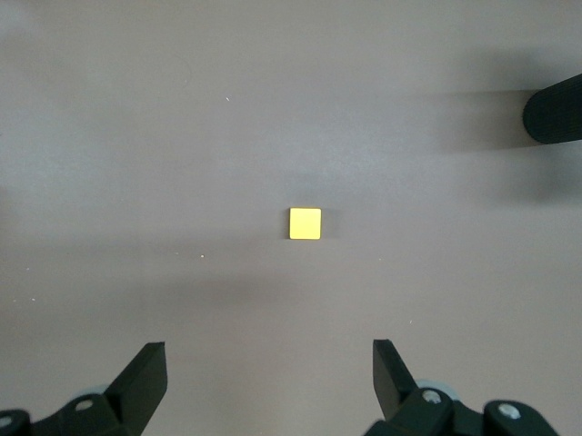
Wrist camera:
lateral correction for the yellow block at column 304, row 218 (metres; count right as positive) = +0.03
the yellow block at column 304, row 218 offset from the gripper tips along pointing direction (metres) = 0.41
